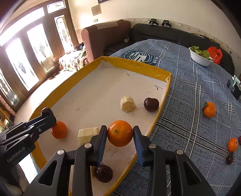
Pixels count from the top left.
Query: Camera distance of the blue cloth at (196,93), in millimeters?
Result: 191 mm
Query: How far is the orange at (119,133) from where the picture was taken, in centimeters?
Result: 10.4 cm
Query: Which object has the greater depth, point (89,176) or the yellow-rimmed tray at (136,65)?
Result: The yellow-rimmed tray at (136,65)
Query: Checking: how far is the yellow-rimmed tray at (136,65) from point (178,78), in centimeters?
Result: 13.9 cm
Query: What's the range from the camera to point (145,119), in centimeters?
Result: 16.6 cm
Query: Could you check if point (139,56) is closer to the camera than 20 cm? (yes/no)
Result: No
